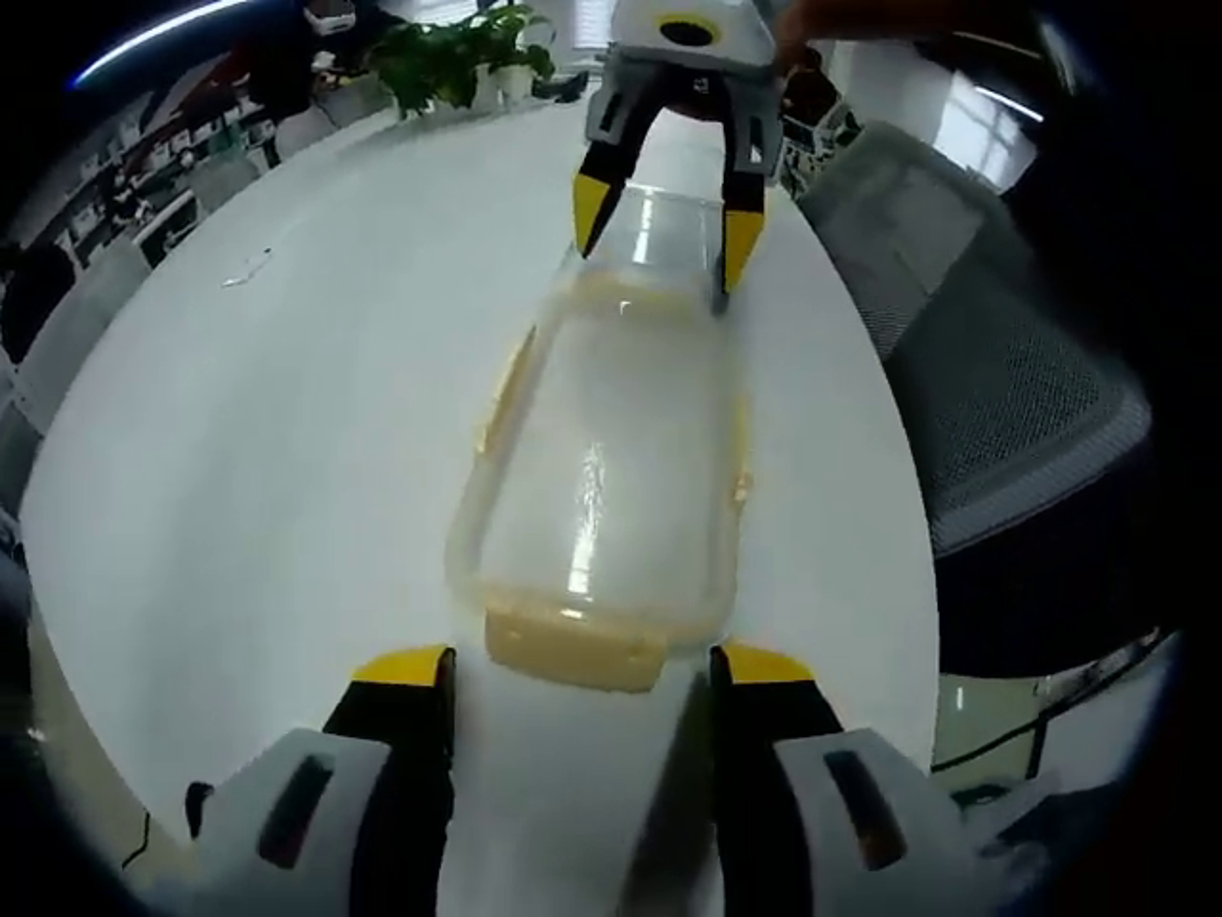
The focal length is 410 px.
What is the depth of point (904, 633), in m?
0.135
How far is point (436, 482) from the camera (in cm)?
16.5
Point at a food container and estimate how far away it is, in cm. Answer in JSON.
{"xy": [592, 553], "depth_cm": 15.3}
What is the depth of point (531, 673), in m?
0.126
